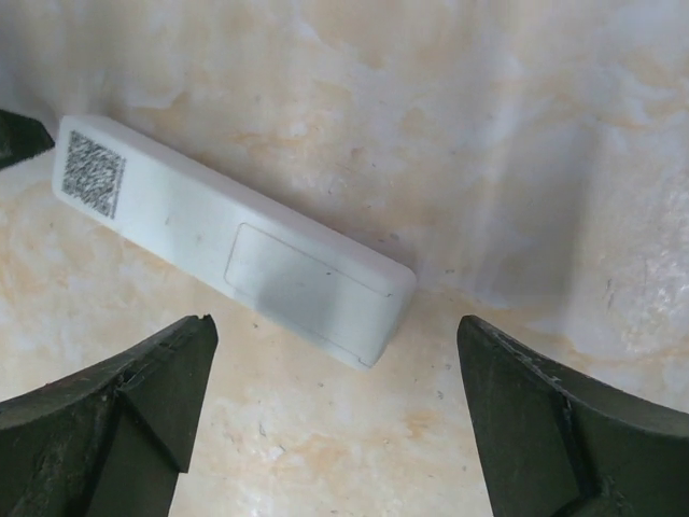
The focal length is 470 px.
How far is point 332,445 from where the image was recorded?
19.3 cm

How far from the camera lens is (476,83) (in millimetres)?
143

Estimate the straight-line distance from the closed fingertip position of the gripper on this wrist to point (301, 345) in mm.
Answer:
43

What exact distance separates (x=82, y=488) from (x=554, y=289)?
13.5 cm

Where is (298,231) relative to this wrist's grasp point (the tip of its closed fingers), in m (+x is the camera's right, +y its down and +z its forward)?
(-0.011, -0.031, 0.008)

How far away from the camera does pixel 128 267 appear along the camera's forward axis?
21.1cm

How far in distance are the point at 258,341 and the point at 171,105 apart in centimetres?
10.1

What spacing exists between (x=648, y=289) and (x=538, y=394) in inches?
2.96

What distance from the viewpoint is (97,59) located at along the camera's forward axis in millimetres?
191

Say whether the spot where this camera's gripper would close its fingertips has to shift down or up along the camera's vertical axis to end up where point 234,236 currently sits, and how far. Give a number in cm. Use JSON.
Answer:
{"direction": "up", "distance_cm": 2.9}

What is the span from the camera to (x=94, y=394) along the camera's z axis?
0.083 meters

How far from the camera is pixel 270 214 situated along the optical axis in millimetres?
158

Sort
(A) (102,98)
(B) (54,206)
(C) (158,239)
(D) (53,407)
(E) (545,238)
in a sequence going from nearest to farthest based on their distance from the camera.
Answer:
1. (D) (53,407)
2. (E) (545,238)
3. (C) (158,239)
4. (A) (102,98)
5. (B) (54,206)

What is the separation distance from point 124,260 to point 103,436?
144mm

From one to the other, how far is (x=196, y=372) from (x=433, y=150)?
0.100 metres

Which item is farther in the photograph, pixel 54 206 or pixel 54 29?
pixel 54 206

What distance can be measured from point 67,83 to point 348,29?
13.0cm

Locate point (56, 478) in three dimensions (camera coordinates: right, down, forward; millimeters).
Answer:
(-43, 33, 69)

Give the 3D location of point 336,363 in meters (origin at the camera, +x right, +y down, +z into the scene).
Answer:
(-0.003, 0.041, 0.183)

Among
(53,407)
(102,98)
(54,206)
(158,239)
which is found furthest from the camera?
(54,206)

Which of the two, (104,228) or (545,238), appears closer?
(545,238)

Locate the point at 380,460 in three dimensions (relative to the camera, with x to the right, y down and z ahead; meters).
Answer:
(0.014, 0.081, 0.186)

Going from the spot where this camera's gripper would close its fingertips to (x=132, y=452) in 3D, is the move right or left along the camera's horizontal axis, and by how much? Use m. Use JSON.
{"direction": "left", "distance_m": 0.039}

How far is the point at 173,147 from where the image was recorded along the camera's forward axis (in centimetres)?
18.7

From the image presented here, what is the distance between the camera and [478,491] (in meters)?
0.174

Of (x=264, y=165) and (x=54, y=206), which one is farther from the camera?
(x=54, y=206)

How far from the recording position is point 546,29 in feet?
0.436
